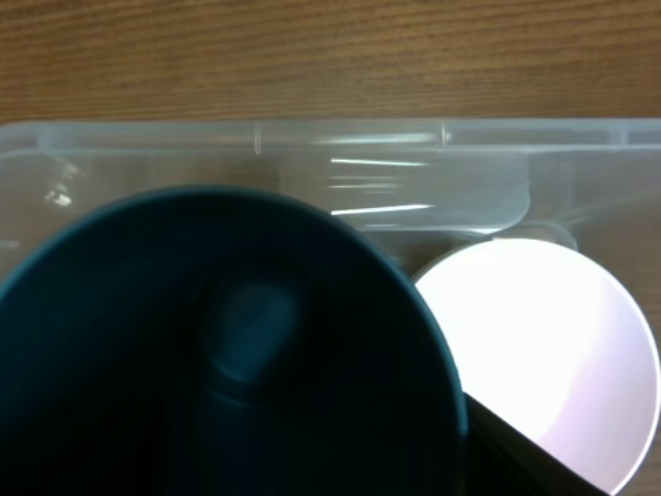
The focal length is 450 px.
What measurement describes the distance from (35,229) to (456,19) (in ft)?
0.831

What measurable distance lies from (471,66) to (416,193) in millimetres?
153

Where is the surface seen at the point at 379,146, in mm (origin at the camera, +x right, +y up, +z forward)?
(13, 27, 121)

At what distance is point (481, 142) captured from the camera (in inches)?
4.90

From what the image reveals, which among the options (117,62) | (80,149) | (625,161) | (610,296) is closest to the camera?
(80,149)

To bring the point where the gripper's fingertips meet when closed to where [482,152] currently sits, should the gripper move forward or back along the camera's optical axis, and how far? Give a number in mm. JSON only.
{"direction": "forward", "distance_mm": 31}

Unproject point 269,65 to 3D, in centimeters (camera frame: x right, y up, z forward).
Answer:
(-3.6, 10.7, 26.0)

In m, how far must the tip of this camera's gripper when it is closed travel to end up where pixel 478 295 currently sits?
0.126

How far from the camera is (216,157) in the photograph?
12.1 cm

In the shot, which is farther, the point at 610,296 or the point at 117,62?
the point at 117,62

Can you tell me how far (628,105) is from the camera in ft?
0.912

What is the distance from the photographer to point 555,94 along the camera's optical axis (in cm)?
27.4

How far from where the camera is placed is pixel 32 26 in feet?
0.815

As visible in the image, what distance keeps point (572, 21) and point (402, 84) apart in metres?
0.112

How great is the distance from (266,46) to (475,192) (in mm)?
168

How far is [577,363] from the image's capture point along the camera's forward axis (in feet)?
0.666

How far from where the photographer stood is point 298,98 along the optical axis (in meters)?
0.261

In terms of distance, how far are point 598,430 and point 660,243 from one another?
0.453 feet

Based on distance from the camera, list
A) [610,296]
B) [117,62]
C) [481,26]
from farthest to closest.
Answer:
1. [481,26]
2. [117,62]
3. [610,296]

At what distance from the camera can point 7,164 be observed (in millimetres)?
113

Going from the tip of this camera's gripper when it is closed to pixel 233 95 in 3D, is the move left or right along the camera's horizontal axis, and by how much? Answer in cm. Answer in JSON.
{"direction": "left", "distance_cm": 5.1}

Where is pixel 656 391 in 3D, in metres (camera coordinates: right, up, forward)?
(0.136, -0.060, 0.192)

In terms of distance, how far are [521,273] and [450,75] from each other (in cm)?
13.5

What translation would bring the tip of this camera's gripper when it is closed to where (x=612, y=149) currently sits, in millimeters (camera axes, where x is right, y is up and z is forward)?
(84, 61, 33)

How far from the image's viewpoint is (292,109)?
260mm

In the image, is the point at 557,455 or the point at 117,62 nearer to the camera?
the point at 557,455

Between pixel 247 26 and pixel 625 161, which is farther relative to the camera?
pixel 247 26
